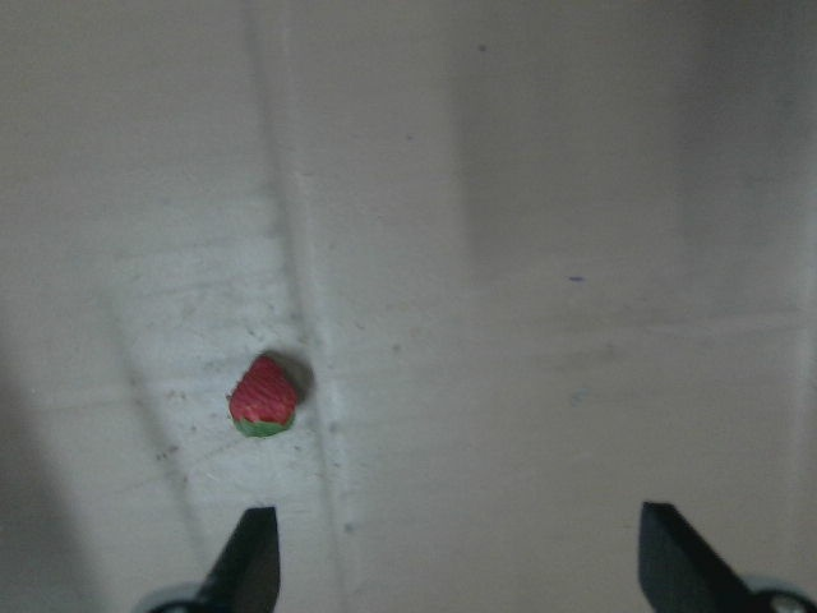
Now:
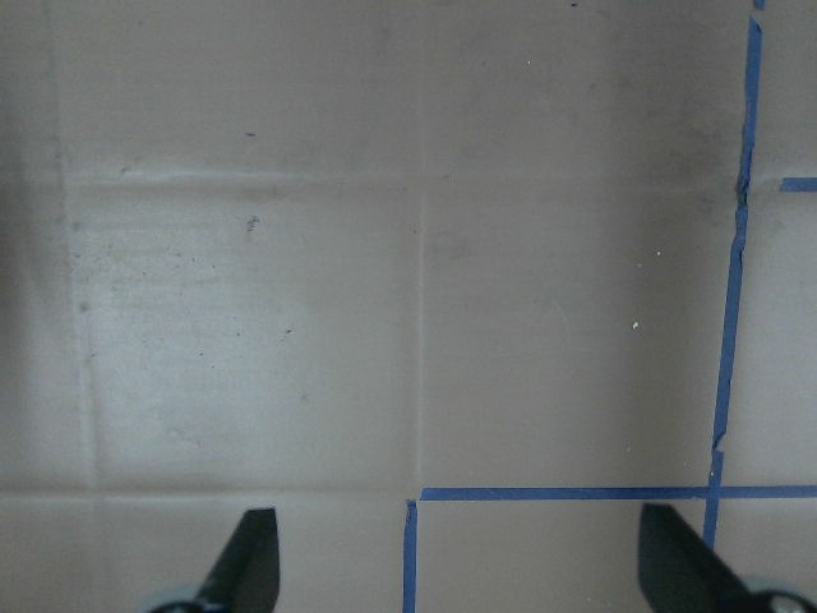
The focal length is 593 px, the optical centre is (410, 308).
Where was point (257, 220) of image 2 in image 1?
[586, 390]
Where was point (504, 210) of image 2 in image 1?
out of view
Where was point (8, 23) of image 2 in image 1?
[215, 163]
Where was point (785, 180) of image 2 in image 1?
out of view
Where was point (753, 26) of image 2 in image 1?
out of view
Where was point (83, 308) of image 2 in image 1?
[353, 526]
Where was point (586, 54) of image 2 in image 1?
out of view
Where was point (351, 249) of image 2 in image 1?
[718, 413]
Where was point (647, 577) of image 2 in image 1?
on the gripper
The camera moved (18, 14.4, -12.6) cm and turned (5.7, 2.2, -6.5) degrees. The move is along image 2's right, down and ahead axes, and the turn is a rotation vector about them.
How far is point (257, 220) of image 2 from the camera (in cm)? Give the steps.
Same point in image 1: (586, 390)
Lens distortion: small
With the camera's turn undone = (586, 390) rotated by (-5.7, -2.2, 6.5) degrees = (551, 468)
Shift in x = 551 - 257 = 294 px
Pixels from centre = 551 - 410 = 141 px
Depth = (focal length × move right - pixels from centre × move ahead) / shift = (593 × 18 - 141 × (-12.6)) / 294 = (10674 - (-1776.6)) / 294 = 12450.6 / 294 = 42.3 cm
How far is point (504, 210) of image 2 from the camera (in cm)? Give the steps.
Same point in image 1: out of view, so can't triangulate
Estimated depth ≈ 42.7 cm
